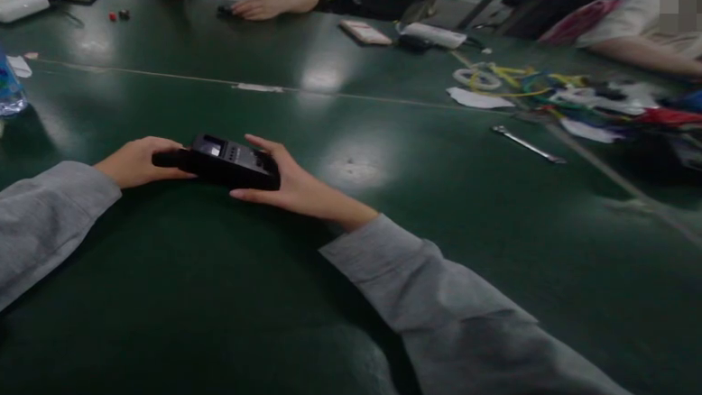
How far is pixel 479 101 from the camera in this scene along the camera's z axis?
0.798 meters

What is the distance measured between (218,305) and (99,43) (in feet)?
2.889

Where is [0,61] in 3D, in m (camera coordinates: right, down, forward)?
(-0.374, -0.219, 0.183)

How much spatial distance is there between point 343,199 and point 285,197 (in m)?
0.054

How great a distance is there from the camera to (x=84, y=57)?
0.502 metres

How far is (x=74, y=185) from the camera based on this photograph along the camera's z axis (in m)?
0.173

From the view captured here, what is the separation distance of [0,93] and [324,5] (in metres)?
2.592

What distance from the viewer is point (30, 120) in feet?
0.816

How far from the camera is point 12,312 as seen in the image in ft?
0.409

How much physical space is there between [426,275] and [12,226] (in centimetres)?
33.8

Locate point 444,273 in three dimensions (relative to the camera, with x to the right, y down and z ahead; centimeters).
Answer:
(6.4, 7.8, 28.4)

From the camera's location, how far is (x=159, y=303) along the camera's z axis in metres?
0.202

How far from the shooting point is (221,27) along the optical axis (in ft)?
2.656

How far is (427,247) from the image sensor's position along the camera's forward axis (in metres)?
0.302

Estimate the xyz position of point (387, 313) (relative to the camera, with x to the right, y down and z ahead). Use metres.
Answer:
(0.027, 0.129, 0.284)

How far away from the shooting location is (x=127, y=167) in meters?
0.225
